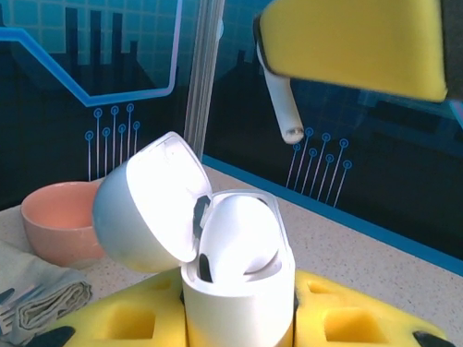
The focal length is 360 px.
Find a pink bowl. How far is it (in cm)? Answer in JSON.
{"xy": [55, 210], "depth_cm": 47.4}
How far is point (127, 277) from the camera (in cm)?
45.1
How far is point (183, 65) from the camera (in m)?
0.781
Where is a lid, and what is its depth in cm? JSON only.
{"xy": [166, 177], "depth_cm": 7.0}
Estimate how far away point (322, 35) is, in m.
0.077
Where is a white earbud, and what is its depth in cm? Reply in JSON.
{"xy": [240, 237], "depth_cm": 6.5}
